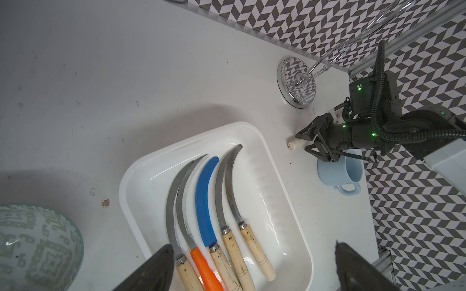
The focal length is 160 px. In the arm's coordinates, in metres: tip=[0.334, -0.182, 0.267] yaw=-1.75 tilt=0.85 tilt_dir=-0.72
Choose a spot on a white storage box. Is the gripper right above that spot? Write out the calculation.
White storage box: at (277, 201)
Going straight down, the gripper lands at: (177, 211)
Error right in the image ≈ 0.207 m
Error up in the image ≈ 0.013 m
Image right, in the arm's axes = (cos(yaw), sin(yaw)) = (cos(-1.75), sin(-1.75)) = (-0.178, -0.984)
Image up, in the arm's axes = (-sin(yaw), cos(yaw)) = (0.984, -0.178)
Move = error right × image right + error up × image up = 0.207 × (-0.178, -0.984) + 0.013 × (0.984, -0.178) = (-0.024, -0.206) m
Target = tip + move = (0.334, -0.182) + (-0.024, -0.206) = (0.310, -0.388) m
Distance to move = √((-0.024)² + (-0.206)²) = 0.207 m
Lined up (within 0.02 m)? 0.207 ≥ 0.02, so no
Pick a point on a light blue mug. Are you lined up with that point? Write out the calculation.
Light blue mug: at (340, 171)
Going straight down, the gripper lands at: (177, 211)
Error right in the image ≈ 0.390 m
Error up in the image ≈ 0.085 m
Image right, in the arm's axes = (cos(yaw), sin(yaw)) = (cos(-1.75), sin(-1.75)) = (-0.178, -0.984)
Image up, in the arm's axes = (-sin(yaw), cos(yaw)) = (0.984, -0.178)
Move = error right × image right + error up × image up = 0.390 × (-0.178, -0.984) + 0.085 × (0.984, -0.178) = (0.014, -0.399) m
Target = tip + move = (0.334, -0.182) + (0.014, -0.399) = (0.348, -0.581) m
Distance to move = √(0.014² + (-0.399)²) = 0.399 m
Lined up (within 0.02 m)? 0.399 ≥ 0.02, so no
